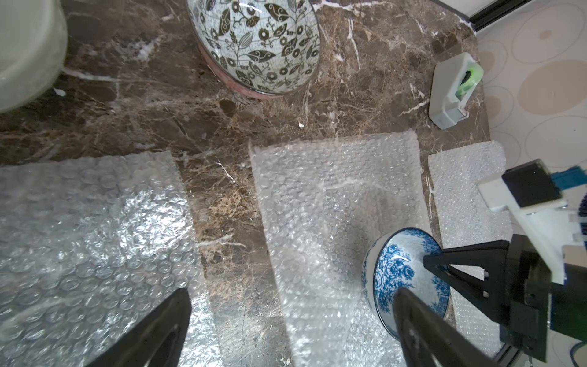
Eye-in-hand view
What's the distance from my viewpoint to the blue-patterned bowl at (392, 264) (centimeters)? Round it.
Answer:
26 cm
From the hand camera, give the leaf-patterned bowl at (260, 38)'s vertical offset from the gripper centerline. Answer in centimeters. Round it.
Answer:
up 12 cm
The leaf-patterned bowl at (260, 38) sideways from the fingers: how far (centimeters)? Round it.
Answer:
left 3 cm
Left or right of the gripper: the bubble wrap at (98, 254)?
Answer:
left
How far left or right should I steer the arm to line up with the blue-patterned bowl at (392, 264) (centimeters)? Round it.
Answer:
right 13 cm
From the fingertips, how far forward (along the gripper axis) is the leaf-patterned bowl at (260, 38) (centimeters)? Round it.
Answer:
20 cm
